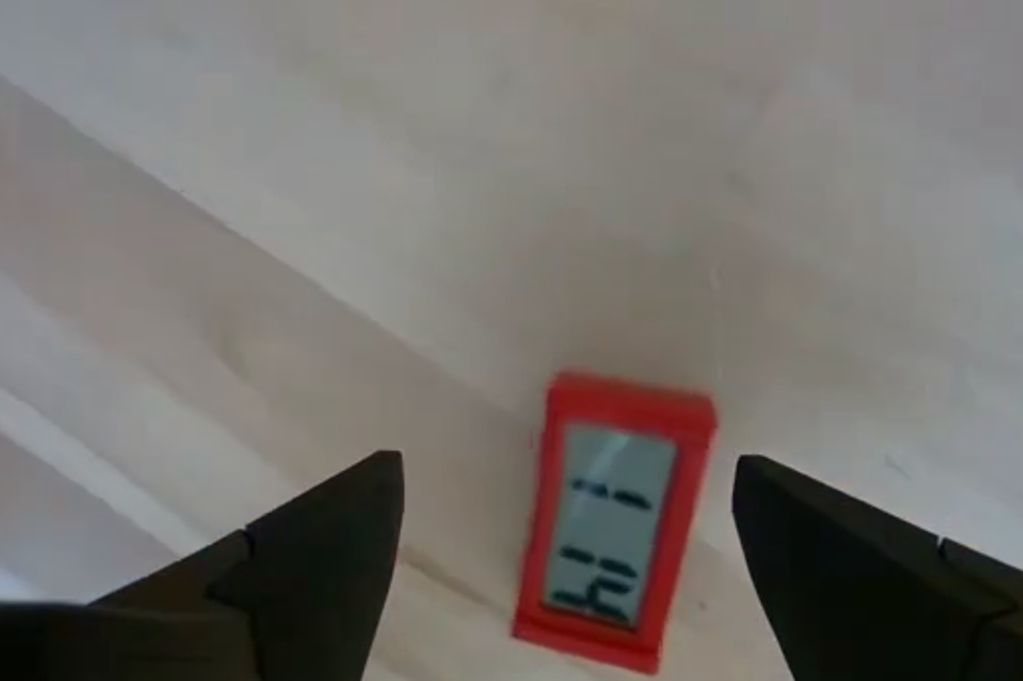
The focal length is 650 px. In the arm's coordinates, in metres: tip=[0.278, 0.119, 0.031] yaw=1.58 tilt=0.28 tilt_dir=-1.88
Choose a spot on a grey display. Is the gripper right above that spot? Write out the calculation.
Grey display: at (615, 541)
Going straight down, the gripper lands at: (591, 422)
Offset right in the picture ≈ 0.006 m
Offset up in the picture ≈ -0.028 m
Picture right, in the arm's axes = (cos(yaw), sin(yaw)) = (cos(1.58), sin(1.58)) = (-0.009, 1.000)
Picture up, in the arm's axes = (-sin(yaw), cos(yaw)) = (-1.000, -0.009)
Move = offset right * picture right + offset up * picture up = 0.006 * (-0.009, 1.000) + (-0.028) * (-1.000, -0.009) = (0.028, 0.006) m
Target = tip + move = (0.278, 0.119) + (0.028, 0.006) = (0.306, 0.125) m
Distance to move = sqrt(0.028^2 + 0.006^2) = 0.029 m
Lined up (within 0.02 m)? 0.029 >= 0.02, so no
